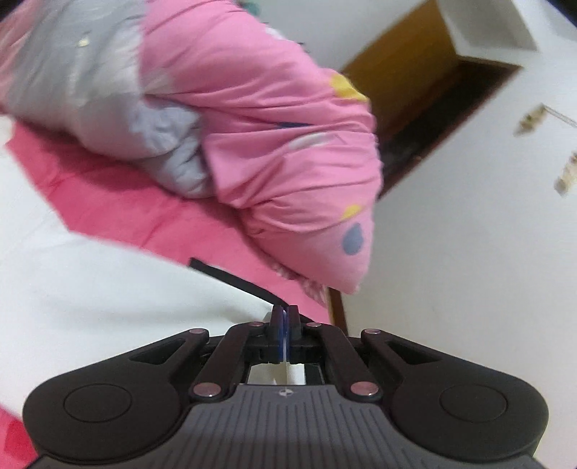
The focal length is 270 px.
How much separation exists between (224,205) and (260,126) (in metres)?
0.147

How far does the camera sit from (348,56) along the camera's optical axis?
163.4cm

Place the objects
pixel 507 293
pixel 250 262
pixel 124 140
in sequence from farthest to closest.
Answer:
1. pixel 507 293
2. pixel 250 262
3. pixel 124 140

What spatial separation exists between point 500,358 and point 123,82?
1140 millimetres

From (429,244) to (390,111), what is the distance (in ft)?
4.248

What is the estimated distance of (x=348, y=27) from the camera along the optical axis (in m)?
1.458

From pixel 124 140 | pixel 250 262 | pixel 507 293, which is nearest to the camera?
pixel 124 140

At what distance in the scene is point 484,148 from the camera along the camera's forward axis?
1060mm

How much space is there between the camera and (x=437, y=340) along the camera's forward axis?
0.890m

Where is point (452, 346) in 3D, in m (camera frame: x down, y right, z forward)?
(0.373, 0.629, 0.822)

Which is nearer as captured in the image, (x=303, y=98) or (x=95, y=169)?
(x=95, y=169)

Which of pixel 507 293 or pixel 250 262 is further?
pixel 507 293

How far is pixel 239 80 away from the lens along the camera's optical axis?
0.989 ft

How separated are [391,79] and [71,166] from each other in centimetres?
211.6

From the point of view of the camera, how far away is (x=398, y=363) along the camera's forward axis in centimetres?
6.4

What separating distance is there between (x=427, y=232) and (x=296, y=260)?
1012 mm

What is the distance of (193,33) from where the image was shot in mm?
249

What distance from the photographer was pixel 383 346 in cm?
7.5

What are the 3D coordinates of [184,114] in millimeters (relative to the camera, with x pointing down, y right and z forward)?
(-192, -147, 316)

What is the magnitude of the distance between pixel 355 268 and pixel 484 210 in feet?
3.090

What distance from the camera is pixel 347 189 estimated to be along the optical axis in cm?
38.4

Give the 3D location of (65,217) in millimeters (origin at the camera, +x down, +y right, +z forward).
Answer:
(-36, -250, 216)
